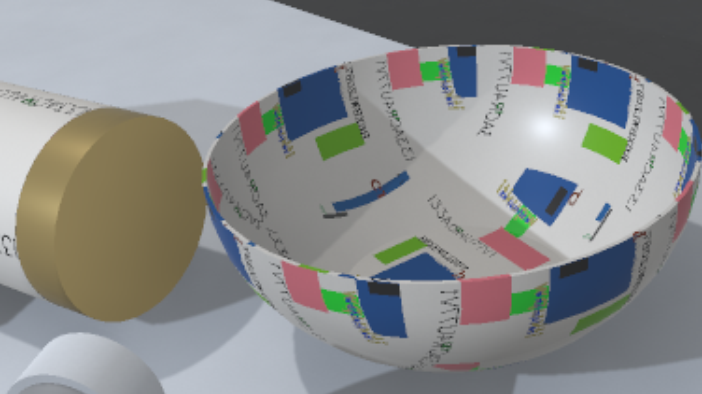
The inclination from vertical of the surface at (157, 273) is 0 degrees.
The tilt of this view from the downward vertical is 60 degrees.
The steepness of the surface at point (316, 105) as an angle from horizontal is 79 degrees.
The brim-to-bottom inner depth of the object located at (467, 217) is 47 mm.
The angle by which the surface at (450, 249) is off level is 0 degrees.
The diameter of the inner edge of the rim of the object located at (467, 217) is 124 mm.
